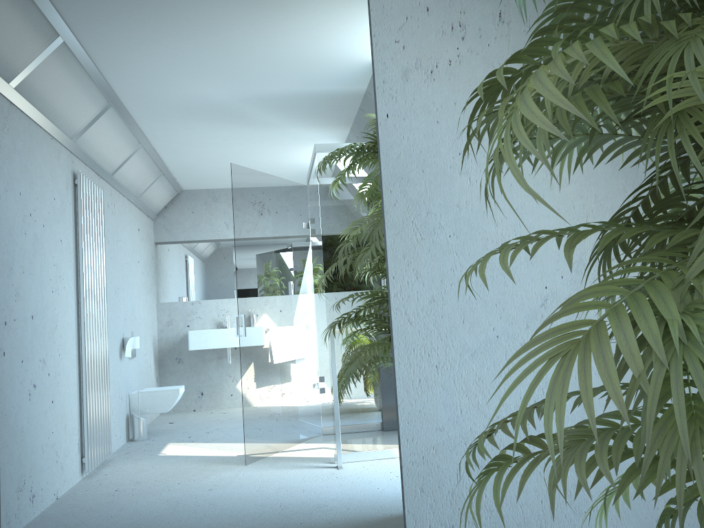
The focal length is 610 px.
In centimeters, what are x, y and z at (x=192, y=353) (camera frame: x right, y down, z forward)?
(-45, 25, 173)

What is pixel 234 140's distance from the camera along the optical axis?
1.80m

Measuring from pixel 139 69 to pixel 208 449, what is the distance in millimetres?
1113

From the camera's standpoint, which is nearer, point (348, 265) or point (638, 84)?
point (638, 84)

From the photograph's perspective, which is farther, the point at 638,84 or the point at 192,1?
the point at 192,1

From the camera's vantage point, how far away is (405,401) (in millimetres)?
1774

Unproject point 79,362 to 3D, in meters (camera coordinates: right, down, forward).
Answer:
(-0.75, 0.27, 1.69)

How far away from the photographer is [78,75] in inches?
69.1

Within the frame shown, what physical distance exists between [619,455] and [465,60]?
1.48 metres

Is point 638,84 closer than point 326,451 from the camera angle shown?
Yes

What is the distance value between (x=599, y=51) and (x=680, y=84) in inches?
3.5

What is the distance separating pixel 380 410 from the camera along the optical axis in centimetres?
178

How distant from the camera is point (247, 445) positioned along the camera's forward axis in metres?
1.72

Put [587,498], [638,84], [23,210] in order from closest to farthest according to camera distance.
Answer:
[638,84] → [23,210] → [587,498]

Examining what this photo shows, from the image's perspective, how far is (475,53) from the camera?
1.90m

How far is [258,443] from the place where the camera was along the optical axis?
68.0 inches

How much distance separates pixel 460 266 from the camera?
6.01 feet

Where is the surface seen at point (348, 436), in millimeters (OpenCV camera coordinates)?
(-11, 499, 1760)

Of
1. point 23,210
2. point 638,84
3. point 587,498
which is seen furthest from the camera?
point 587,498

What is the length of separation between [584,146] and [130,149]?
4.16ft

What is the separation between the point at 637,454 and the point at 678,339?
0.18 metres

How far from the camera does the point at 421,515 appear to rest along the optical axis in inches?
68.9

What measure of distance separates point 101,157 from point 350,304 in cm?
83
